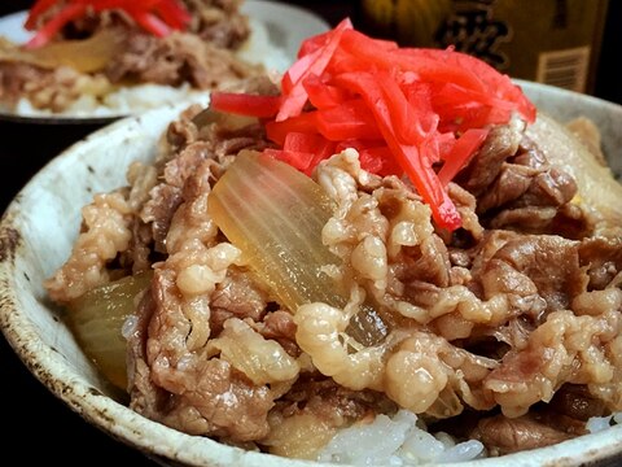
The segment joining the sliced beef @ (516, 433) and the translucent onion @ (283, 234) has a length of 65 mm.
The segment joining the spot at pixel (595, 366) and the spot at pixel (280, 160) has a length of 84 mm.
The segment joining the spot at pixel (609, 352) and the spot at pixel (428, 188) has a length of 52 mm.
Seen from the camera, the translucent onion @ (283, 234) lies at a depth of 268 mm.
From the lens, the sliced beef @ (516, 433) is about 253 mm away.
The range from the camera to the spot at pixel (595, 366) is 253 mm.
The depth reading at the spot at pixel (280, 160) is 283 mm.
